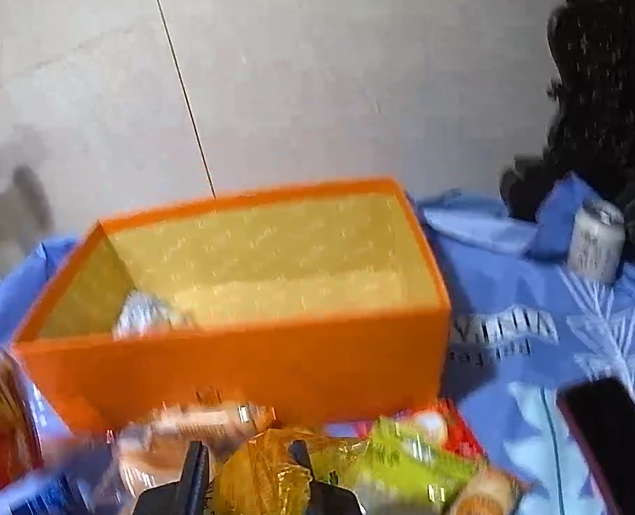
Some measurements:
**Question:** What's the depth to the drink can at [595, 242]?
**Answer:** 40.3 cm

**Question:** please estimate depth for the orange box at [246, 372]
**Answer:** 28.4 cm

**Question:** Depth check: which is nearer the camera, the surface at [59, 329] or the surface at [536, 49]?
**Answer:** The surface at [59, 329]

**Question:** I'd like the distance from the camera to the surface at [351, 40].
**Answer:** 47.5 cm

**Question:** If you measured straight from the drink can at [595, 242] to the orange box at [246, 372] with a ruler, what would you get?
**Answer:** 39.0 cm

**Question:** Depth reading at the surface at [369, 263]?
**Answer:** 49.0 cm

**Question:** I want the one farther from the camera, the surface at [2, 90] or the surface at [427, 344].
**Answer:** The surface at [2, 90]

